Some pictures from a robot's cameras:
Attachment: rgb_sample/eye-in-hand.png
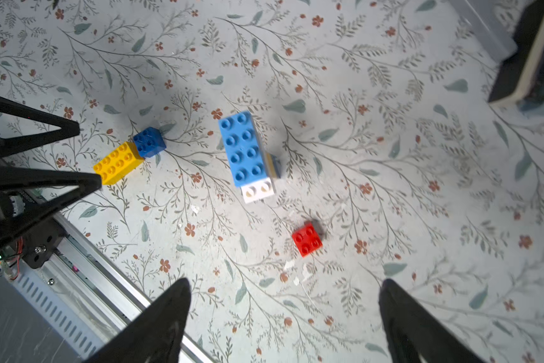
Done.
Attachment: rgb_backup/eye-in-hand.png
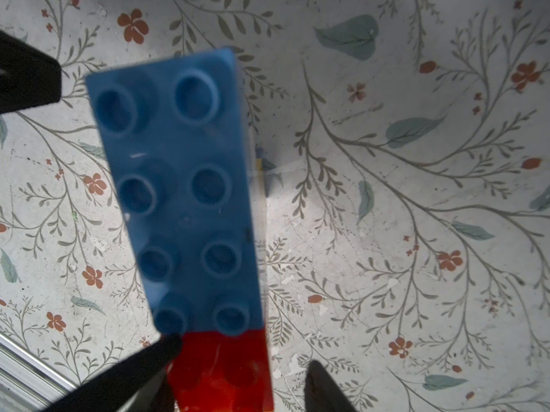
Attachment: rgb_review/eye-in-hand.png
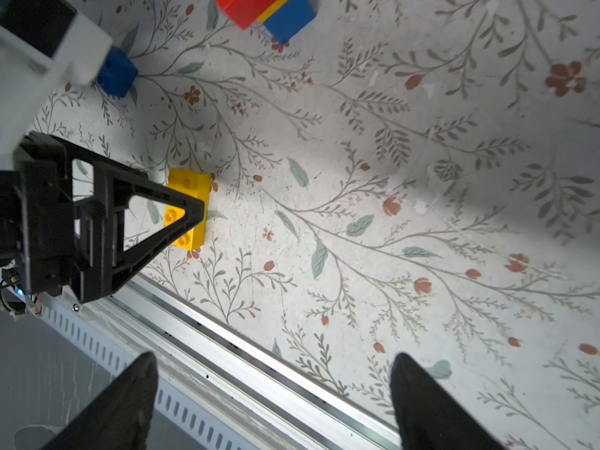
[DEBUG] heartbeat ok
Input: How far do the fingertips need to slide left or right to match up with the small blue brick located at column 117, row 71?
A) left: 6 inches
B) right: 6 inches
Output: A
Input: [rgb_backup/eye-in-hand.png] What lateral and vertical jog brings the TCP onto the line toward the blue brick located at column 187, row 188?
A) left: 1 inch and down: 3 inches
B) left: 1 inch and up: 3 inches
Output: B
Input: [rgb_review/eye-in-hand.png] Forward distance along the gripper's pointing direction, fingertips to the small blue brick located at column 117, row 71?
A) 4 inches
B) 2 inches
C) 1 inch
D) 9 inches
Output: D
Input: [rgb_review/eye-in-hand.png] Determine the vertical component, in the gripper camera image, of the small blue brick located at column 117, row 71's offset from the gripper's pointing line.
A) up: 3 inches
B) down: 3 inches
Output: A
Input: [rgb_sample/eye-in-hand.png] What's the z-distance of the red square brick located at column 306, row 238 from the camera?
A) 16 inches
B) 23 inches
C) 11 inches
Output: C
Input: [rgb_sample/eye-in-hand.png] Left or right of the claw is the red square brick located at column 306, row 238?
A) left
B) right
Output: B
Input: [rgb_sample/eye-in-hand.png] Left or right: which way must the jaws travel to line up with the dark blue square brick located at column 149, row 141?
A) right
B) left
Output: B
